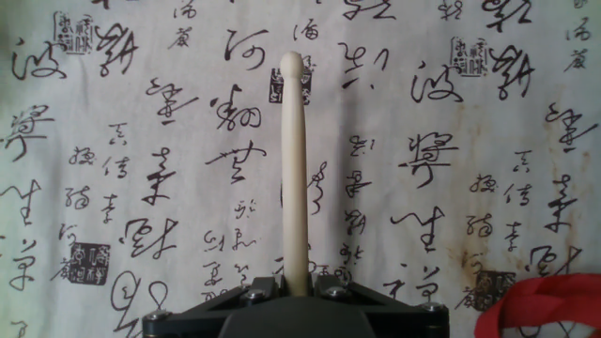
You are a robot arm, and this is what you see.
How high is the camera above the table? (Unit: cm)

32.2 cm

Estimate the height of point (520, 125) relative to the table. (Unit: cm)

0.0 cm

